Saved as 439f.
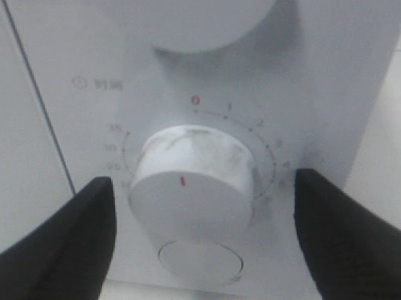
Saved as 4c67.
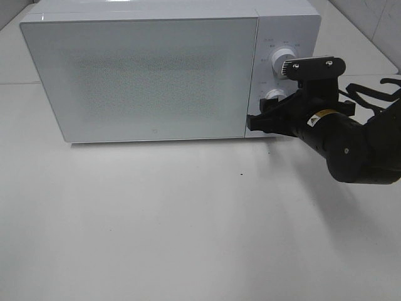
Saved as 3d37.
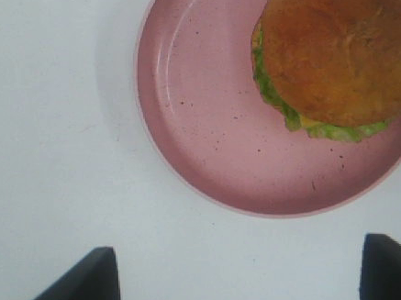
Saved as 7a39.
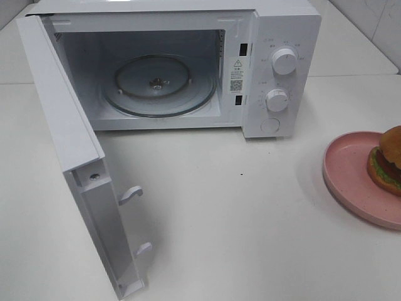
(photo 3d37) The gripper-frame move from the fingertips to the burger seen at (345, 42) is 6 centimeters to the right, 4 centimeters up and 15 centimeters forward.
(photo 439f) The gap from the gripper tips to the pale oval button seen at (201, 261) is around 5 centimeters.
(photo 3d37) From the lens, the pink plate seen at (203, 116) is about 35 centimeters away.
